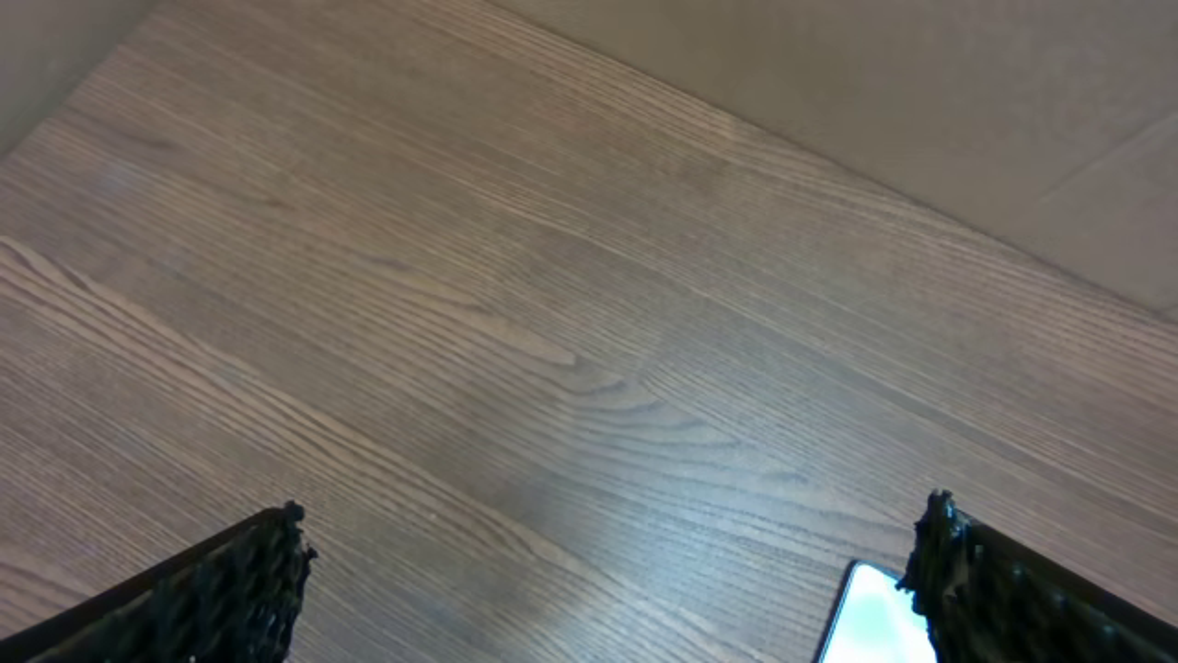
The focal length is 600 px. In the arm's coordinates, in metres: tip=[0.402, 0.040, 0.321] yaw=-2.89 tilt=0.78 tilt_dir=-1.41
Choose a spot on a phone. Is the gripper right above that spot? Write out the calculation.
Phone: pixel (877, 634)
Spot straight below the gripper: (546, 533)
Gap right in the image ≈ 0.218 m
Gap up in the image ≈ -0.063 m
Image right, in the arm's axes = (cos(yaw), sin(yaw)) = (cos(-2.89), sin(-2.89)) = (-0.969, -0.249)
Image up, in the arm's axes = (-sin(yaw), cos(yaw)) = (0.249, -0.969)
Move = gap right × image right + gap up × image up = 0.218 × (-0.969, -0.249) + (-0.063) × (0.249, -0.969) = (-0.227, 0.007) m
New position = tip + move = (0.402, 0.040) + (-0.227, 0.007) = (0.175, 0.047) m
Length of the move = √((-0.227)² + 0.007²) = 0.227 m
Lined up (within 0.02 m)? 0.227 ≥ 0.02, so no
